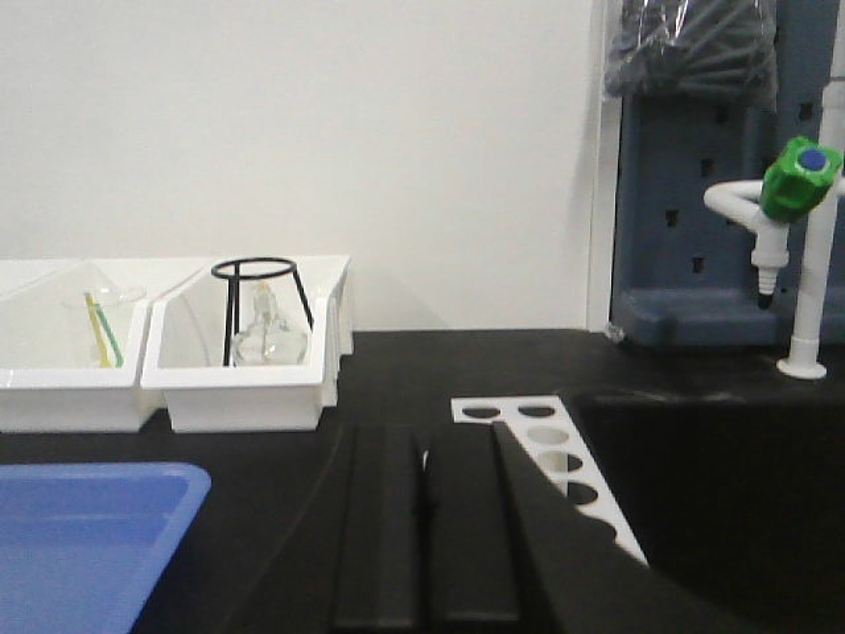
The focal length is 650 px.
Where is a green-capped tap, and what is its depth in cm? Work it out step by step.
Location: (799, 173)
Edge pixels: (773, 163), (822, 198)
Size in pixels = sqrt((822 - 773)^2 + (198 - 163)^2) = 60 px
Actual size ≈ 3.9 cm
Depth = focal length * actual size / size in pixels = 650 * 3.9 / 60 = 42.2 cm
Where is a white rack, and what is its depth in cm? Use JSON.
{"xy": [556, 444], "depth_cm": 37.4}
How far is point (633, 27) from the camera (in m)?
0.658
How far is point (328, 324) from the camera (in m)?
0.584
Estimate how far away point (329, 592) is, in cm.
7.2
